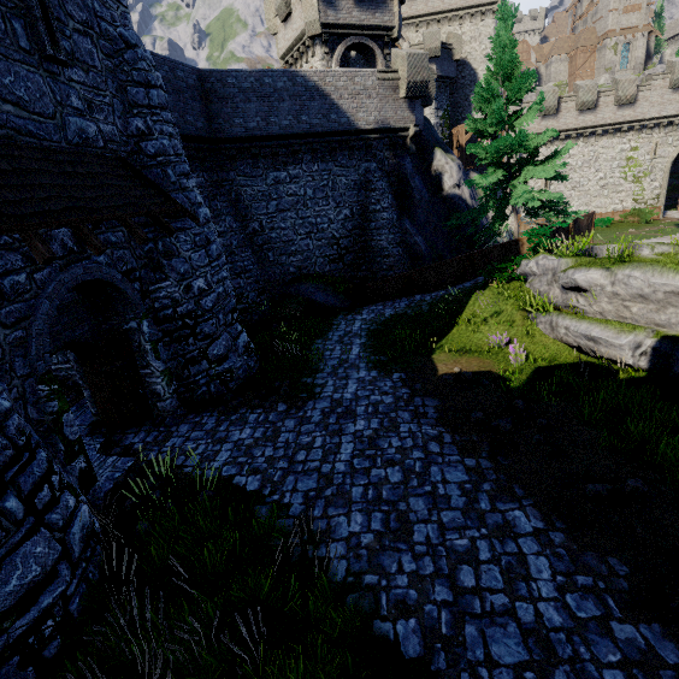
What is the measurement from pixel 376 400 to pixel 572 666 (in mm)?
6103

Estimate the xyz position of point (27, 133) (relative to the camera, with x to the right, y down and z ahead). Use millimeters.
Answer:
(-5398, -3565, 6400)

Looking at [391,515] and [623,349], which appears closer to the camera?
[391,515]

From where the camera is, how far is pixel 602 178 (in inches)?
1366

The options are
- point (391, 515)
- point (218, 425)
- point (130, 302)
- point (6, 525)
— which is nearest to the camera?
point (6, 525)

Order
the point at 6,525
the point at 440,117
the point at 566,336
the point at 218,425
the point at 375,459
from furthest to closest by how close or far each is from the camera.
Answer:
the point at 440,117, the point at 566,336, the point at 218,425, the point at 375,459, the point at 6,525

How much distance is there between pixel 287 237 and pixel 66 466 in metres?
14.5

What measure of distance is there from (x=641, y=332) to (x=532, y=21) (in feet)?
331

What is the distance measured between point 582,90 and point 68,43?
3778 centimetres

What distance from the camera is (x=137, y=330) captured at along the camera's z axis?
9.30m

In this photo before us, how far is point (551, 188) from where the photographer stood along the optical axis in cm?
3527

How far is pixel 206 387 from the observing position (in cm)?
1104

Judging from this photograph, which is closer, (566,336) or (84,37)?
(84,37)

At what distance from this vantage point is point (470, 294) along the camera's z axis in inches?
581

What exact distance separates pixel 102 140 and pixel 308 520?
9.02 metres

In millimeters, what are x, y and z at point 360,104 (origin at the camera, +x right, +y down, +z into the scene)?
(983, -11356, 18272)

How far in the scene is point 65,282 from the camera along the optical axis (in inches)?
274

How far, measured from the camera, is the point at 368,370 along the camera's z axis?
1177 cm

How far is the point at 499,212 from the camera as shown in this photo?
18745mm

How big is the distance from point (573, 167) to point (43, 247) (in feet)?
134

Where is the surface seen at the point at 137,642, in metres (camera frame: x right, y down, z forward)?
(-2.50, 3.74, 4.81)

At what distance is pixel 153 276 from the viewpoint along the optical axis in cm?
976
